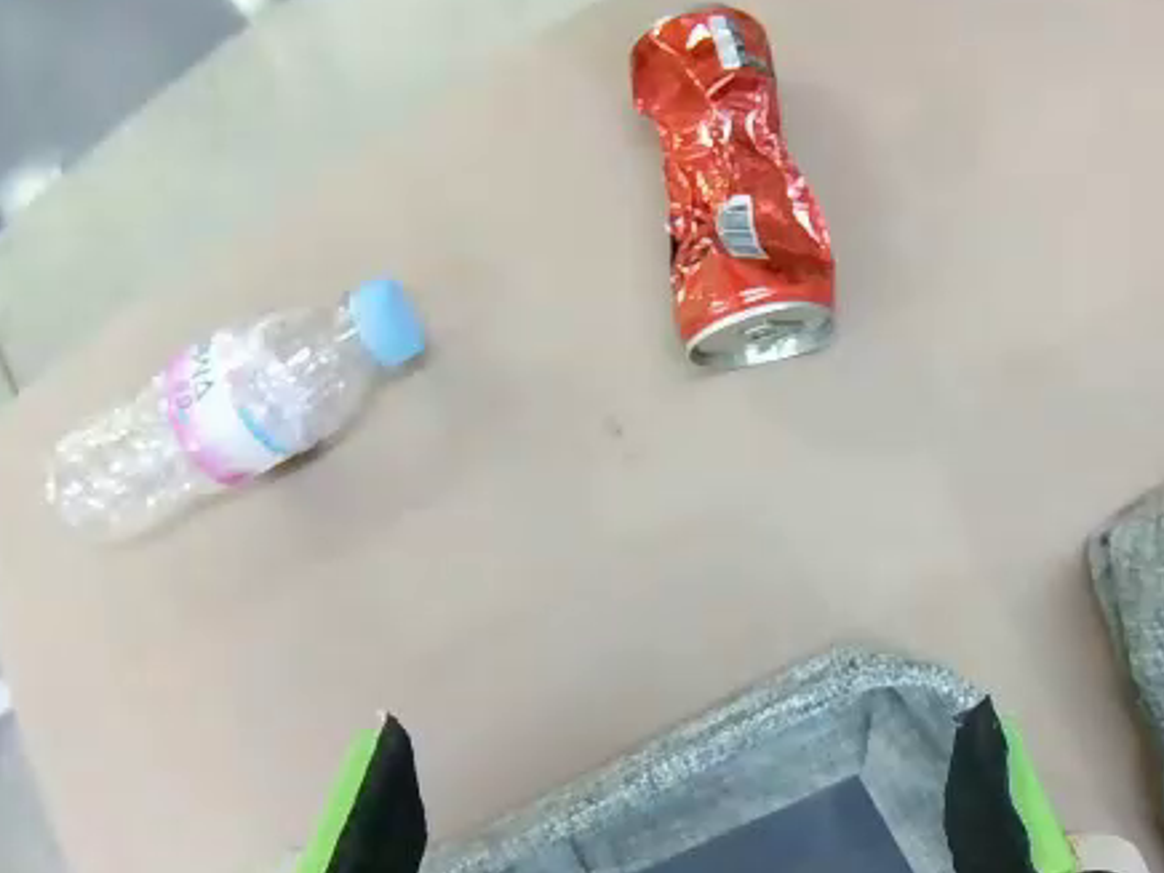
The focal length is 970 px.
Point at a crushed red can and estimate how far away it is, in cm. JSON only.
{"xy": [751, 244], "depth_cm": 31.3}
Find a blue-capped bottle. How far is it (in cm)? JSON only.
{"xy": [262, 391], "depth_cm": 33.3}
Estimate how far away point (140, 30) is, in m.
1.531
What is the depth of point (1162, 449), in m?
0.315
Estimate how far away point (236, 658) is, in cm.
36.3
